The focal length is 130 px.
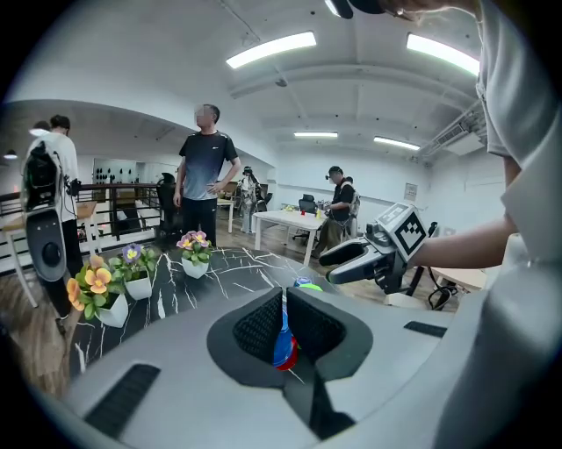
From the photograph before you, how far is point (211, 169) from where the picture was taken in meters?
1.104

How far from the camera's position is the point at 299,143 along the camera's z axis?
4573 millimetres

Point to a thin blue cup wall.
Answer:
[284,338]

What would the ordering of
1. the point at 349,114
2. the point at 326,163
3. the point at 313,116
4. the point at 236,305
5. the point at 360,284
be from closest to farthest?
the point at 236,305 → the point at 360,284 → the point at 349,114 → the point at 313,116 → the point at 326,163

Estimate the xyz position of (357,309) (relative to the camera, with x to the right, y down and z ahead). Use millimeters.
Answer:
(44, 50, 63)

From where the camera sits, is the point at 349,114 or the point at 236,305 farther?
the point at 349,114

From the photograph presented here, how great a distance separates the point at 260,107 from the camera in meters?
3.044

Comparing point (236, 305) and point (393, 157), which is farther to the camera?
point (393, 157)

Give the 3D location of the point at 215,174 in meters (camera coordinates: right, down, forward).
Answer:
(-0.642, -0.478, 1.160)

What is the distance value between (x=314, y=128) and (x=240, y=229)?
3897mm

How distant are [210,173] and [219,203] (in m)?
1.556

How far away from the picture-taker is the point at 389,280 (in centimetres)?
19.0

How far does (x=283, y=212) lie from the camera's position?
208.8 centimetres

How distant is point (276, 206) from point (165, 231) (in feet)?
12.899

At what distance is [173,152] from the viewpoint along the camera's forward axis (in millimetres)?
2861

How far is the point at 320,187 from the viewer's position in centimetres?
445.9

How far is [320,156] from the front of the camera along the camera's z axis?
4339 mm

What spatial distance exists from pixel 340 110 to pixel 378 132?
1.422 meters
